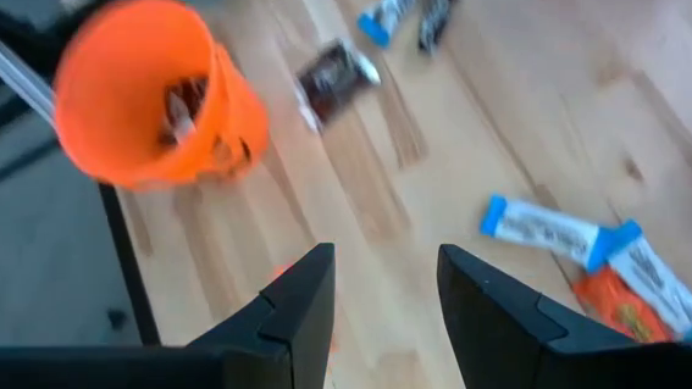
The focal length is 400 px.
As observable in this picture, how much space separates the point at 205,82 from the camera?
38.6 centimetres

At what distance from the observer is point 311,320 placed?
0.242 feet

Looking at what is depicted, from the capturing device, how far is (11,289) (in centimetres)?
156.6

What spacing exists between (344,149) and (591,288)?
229mm

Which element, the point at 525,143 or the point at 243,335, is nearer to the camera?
the point at 243,335

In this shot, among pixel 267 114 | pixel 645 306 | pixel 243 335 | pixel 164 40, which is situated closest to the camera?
pixel 243 335

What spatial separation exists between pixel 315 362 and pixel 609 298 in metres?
0.278

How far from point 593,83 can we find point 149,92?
0.395 meters

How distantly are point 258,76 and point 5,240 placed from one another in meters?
1.790

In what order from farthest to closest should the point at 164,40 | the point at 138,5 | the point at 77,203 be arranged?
the point at 77,203
the point at 164,40
the point at 138,5

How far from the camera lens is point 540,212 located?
295mm

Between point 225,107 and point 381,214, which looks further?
point 381,214

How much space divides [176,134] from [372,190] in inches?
7.32

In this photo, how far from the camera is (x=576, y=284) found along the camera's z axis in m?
0.293

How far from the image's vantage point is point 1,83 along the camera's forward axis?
497 millimetres

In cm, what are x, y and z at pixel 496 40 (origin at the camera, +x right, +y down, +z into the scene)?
(13.2, -13.5, 34.4)

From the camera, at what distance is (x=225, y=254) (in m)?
0.389

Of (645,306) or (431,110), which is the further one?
(431,110)

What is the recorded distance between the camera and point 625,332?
0.269 meters

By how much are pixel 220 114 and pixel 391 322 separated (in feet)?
0.707

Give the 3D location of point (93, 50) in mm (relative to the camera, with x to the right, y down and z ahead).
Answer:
(-208, -119, 332)

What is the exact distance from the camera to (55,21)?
465mm

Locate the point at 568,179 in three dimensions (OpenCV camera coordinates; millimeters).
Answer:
(177, -12, 309)
